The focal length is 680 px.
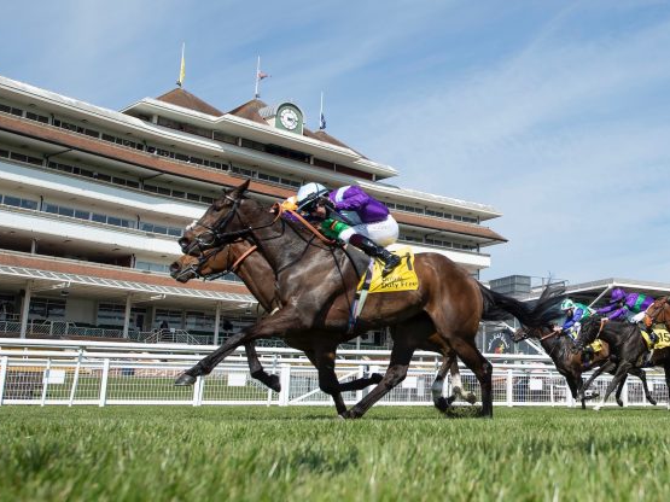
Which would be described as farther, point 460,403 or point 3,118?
point 3,118

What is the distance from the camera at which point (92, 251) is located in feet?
128

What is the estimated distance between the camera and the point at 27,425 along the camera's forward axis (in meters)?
4.48

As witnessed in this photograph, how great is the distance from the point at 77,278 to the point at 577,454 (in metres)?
33.2

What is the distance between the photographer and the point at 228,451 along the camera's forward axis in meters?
2.84

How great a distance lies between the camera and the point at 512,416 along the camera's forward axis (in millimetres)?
7930

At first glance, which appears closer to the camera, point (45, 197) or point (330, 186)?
point (45, 197)

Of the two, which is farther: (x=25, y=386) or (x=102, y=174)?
(x=102, y=174)

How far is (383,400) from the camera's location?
12.8 metres

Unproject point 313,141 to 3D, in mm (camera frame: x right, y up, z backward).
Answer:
(-1601, 8070, -49995)

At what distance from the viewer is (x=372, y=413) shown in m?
9.67

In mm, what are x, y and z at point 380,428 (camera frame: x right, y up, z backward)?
(321, -1243, -4719)

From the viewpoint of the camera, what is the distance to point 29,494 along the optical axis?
1.69m

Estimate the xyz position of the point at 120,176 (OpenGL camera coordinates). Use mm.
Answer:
(-13147, 4544, -41587)

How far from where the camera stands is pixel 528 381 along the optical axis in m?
14.6

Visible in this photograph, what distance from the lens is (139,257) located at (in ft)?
130

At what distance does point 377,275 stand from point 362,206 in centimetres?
86

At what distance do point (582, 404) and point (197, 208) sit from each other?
32.1 metres

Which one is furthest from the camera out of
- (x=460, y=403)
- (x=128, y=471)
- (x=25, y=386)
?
(x=460, y=403)

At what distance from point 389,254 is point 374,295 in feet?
1.48

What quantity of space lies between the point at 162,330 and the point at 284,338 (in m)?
28.5

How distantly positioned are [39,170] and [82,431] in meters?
35.5

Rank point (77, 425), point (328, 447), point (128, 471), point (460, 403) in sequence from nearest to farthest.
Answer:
1. point (128, 471)
2. point (328, 447)
3. point (77, 425)
4. point (460, 403)
